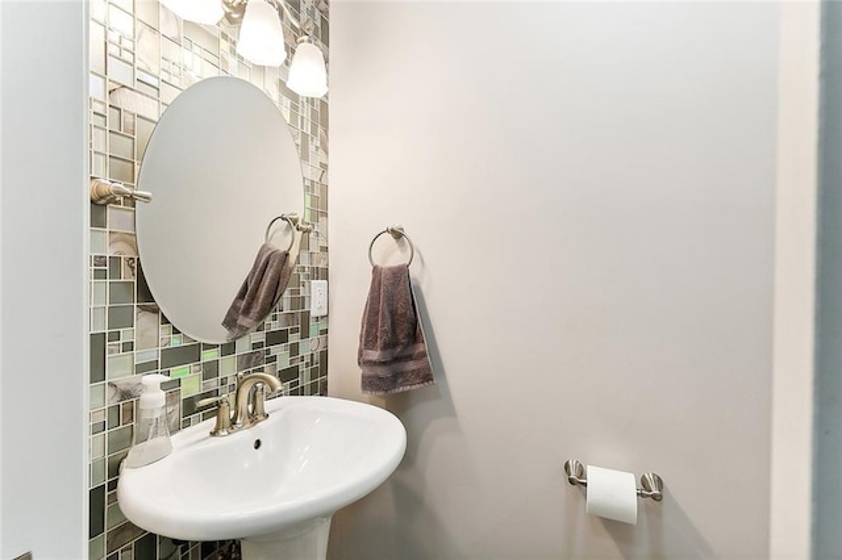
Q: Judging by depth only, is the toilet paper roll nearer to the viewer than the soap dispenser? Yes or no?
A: no
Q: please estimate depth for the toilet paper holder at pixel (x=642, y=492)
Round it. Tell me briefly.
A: Looks like 104 cm.
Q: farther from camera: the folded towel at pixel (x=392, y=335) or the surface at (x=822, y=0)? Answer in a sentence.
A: That's the folded towel at pixel (x=392, y=335).
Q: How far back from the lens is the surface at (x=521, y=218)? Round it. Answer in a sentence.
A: It's 117 cm away.
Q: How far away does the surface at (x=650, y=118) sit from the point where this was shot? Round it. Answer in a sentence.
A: It's 107 cm away.
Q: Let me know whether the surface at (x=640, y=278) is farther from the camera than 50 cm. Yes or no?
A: yes
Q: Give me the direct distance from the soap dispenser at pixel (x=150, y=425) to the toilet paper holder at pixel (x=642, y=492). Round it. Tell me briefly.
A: About 106 cm, straight-line.
